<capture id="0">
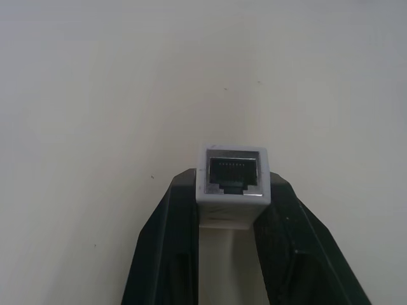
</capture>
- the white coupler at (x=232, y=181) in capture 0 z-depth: 7.2 centimetres
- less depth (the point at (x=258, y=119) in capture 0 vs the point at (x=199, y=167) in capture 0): the point at (x=199, y=167) in capture 0
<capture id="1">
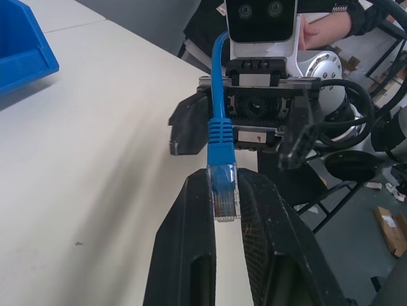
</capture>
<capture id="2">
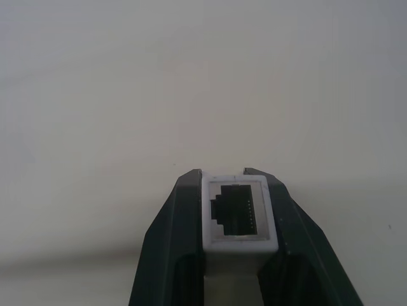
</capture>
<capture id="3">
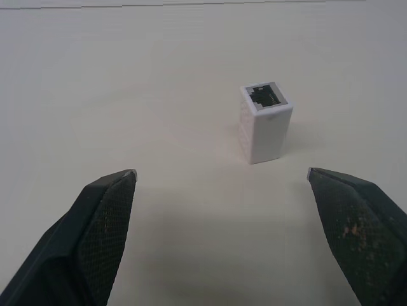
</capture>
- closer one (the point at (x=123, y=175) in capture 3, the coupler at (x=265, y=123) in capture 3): the point at (x=123, y=175) in capture 3
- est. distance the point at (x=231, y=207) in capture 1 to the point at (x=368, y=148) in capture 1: 28.8 centimetres
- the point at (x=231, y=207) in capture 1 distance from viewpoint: 9.1 centimetres
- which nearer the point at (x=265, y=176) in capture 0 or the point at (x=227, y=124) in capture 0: the point at (x=265, y=176) in capture 0
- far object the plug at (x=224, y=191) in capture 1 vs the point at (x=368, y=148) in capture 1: the point at (x=368, y=148) in capture 1
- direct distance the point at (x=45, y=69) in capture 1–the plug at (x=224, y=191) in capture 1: 28.2 centimetres
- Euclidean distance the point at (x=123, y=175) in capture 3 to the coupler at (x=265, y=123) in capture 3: 6.3 centimetres
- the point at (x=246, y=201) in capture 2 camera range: 7.2 centimetres
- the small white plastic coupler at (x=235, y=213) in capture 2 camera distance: 7.0 centimetres
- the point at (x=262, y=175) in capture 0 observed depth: 7.4 centimetres
